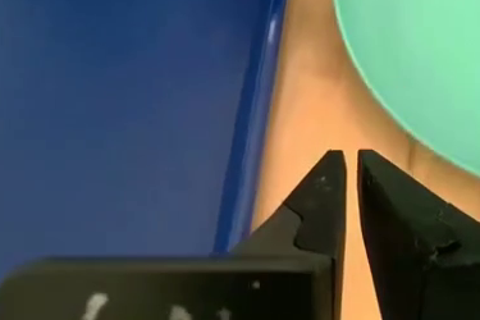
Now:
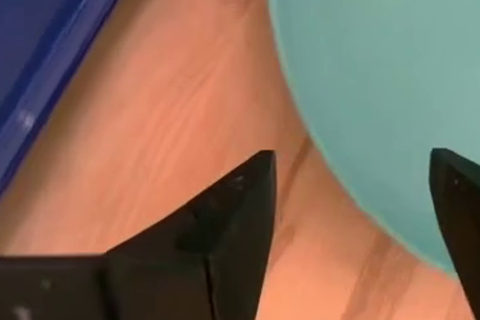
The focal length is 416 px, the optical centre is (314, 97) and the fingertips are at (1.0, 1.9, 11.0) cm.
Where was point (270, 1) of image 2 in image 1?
[353, 60]
